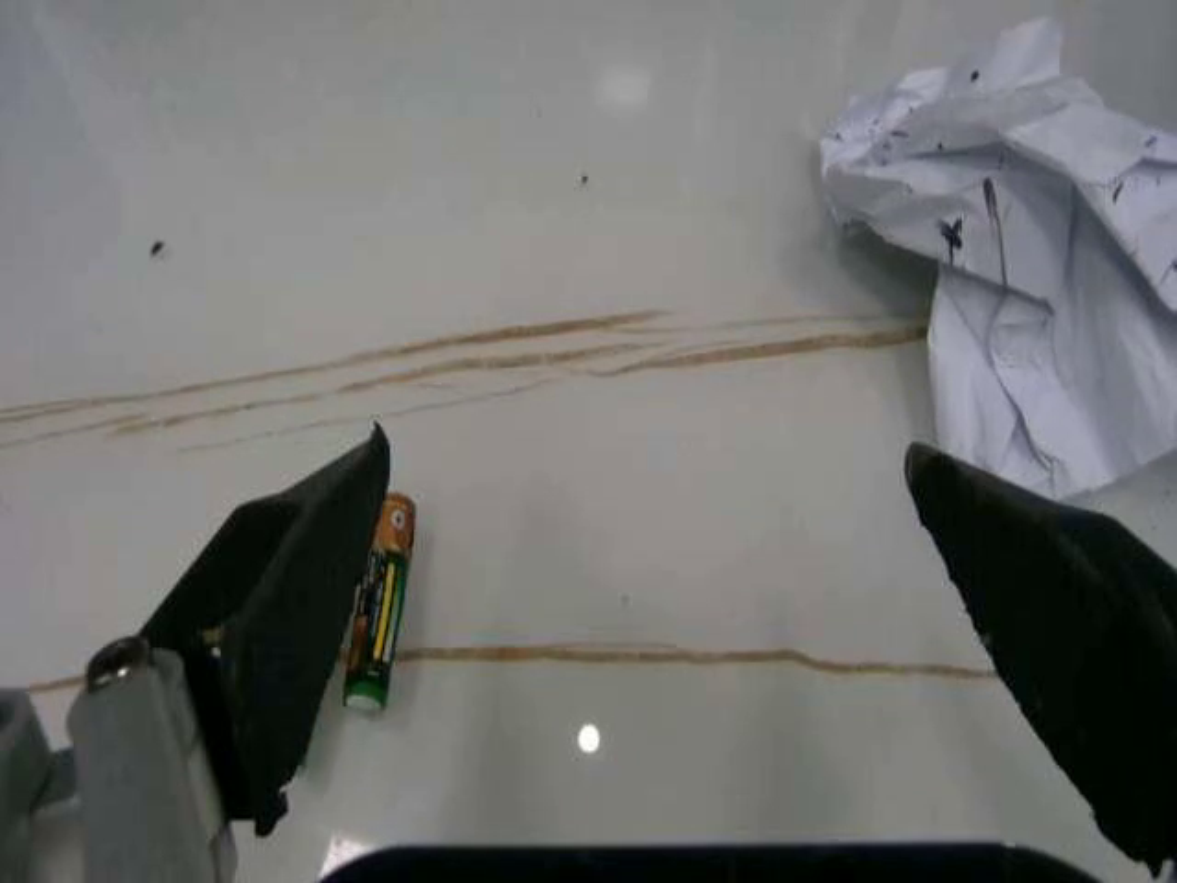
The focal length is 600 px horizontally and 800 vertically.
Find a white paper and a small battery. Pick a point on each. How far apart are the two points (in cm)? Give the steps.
White paper: pixel (986, 164), depth ≈ 16.5 cm
Small battery: pixel (381, 587), depth ≈ 14.5 cm
Difference in the image plane ≈ 18.3 cm
Depth difference = 16.5 − 14.5 = 2.0 cm
Total distance = √(difference in the image plane² + depth difference²) = √(18.3² + 2.0²) = 18.4 cm
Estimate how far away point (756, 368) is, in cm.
18.8
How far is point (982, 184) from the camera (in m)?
0.16
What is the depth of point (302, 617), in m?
0.09
